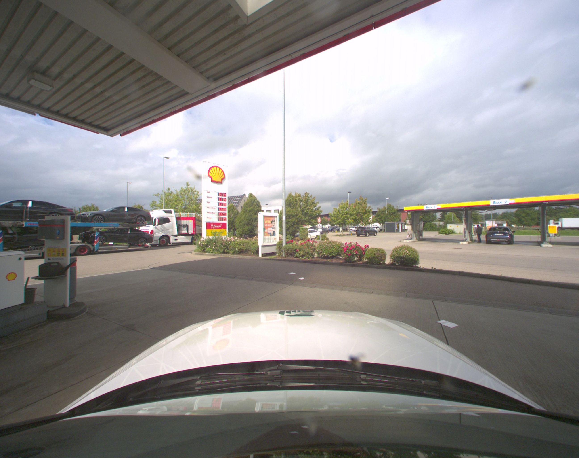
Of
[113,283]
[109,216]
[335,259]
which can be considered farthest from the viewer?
[109,216]

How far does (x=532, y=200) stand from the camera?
16.3 meters

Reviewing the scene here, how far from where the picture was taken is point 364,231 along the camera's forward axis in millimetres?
34971

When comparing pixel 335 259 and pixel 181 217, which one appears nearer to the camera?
pixel 335 259

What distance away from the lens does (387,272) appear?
763 centimetres

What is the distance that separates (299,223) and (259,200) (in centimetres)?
1028

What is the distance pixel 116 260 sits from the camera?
12.7 m

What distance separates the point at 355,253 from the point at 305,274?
114 inches

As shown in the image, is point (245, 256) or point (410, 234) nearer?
point (245, 256)

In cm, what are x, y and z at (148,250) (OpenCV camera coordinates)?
(-1275, 200, 1908)

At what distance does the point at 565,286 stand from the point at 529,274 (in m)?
2.64

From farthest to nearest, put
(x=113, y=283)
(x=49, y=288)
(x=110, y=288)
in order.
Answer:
(x=113, y=283) > (x=110, y=288) > (x=49, y=288)

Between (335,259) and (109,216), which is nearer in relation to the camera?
(335,259)

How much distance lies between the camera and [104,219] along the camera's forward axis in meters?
16.2

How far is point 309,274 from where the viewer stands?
7556 millimetres

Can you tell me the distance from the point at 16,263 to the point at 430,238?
33.4 meters

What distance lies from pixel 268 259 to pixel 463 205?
1868cm

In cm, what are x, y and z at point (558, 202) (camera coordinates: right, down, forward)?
(2201, -211, 1800)

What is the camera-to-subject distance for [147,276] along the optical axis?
7801 mm

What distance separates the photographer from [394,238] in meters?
27.9

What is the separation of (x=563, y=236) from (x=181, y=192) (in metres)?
74.2

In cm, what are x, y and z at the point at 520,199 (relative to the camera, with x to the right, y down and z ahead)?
(1761, -218, 1679)

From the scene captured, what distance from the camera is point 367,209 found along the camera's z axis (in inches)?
1665
